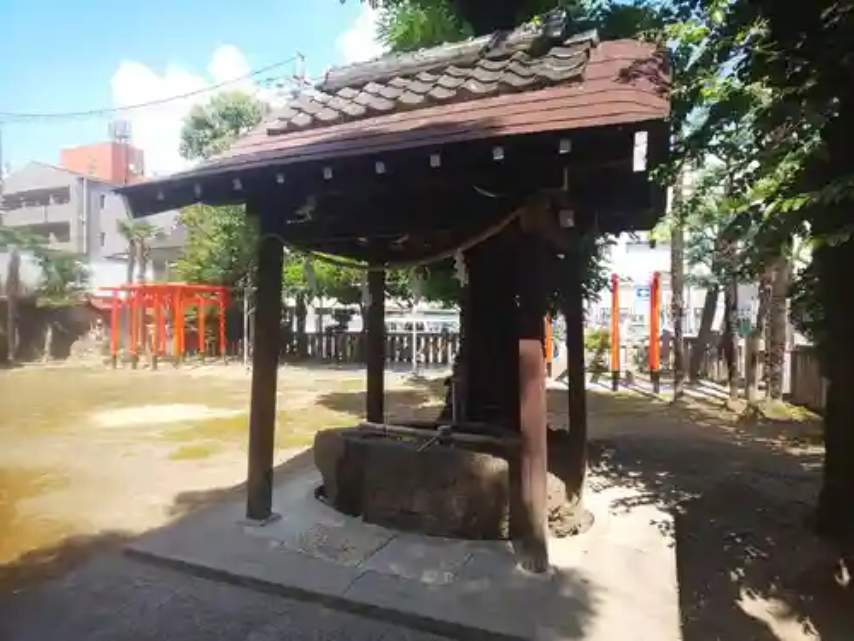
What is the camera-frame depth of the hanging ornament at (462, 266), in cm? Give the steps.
Opposite edges: (457, 252), (464, 286)
Actual span across the line of sight ~ 32.4 cm
Span in the image = sqrt((464 - 457)**2 + (286 - 252)**2) = 35 px
Focal length ~ 600 px
Depth = focal length * actual span / span in the image = 600 * 32.4 / 35 = 555.4 cm
